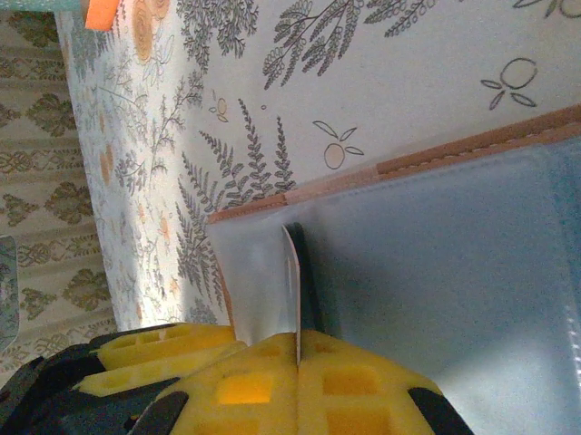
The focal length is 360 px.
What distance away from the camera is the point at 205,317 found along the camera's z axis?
21.8cm

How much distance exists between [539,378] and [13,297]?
182 millimetres

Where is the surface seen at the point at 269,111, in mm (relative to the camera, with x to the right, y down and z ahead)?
(-9, -39, 130)

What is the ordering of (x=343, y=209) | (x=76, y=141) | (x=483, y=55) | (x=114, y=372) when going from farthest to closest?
(x=76, y=141)
(x=114, y=372)
(x=343, y=209)
(x=483, y=55)

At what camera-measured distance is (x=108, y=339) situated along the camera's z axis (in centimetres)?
16.8

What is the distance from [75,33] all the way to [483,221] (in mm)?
480

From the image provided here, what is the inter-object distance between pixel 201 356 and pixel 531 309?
0.12 metres

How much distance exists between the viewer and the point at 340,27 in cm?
9.7

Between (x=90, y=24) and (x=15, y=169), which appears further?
(x=15, y=169)

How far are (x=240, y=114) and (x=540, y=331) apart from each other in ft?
0.41

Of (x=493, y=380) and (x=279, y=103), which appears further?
(x=279, y=103)

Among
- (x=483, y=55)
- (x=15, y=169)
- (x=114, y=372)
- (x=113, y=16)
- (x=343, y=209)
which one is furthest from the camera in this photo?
(x=15, y=169)

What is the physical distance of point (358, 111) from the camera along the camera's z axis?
98mm

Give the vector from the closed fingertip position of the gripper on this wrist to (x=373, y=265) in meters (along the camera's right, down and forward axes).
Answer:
(0.021, -0.022, 0.006)

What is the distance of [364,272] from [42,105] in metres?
0.64

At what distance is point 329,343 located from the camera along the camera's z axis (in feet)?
0.27

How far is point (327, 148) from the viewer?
0.11 m

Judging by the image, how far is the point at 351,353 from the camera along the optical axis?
0.253ft

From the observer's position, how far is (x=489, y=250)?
2.86 inches

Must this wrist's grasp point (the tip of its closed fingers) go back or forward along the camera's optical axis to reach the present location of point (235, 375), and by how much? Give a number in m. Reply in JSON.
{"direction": "back", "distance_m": 0.023}

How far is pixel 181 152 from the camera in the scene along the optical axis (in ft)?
0.67

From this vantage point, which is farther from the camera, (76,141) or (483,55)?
(76,141)

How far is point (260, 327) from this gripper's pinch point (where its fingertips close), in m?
0.06

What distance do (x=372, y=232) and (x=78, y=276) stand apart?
1.946ft

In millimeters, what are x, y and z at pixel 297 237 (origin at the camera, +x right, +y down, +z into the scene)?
(1, 7, 124)

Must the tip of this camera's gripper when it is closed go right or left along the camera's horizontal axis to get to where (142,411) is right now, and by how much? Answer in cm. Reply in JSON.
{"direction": "left", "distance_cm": 5.0}

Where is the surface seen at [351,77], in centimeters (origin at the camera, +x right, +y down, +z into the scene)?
(1.6, -3.9, 9.7)
